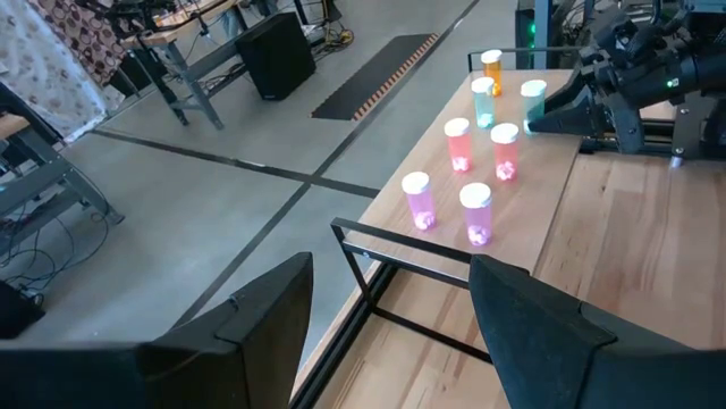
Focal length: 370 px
Would the pink medicine bottle near (457, 125) survive a crop that discards everything to the right of the gripper?
No
Which word, right or left, makes 'the pink medicine bottle near (457, 125) is not to the ___ of the gripper' true from the camera's view?
Left
